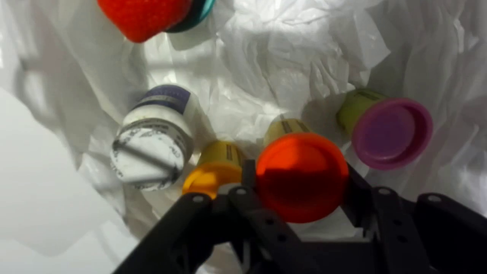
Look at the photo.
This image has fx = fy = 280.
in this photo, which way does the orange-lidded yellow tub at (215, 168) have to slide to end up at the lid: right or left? Right.
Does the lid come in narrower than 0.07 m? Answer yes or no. Yes.
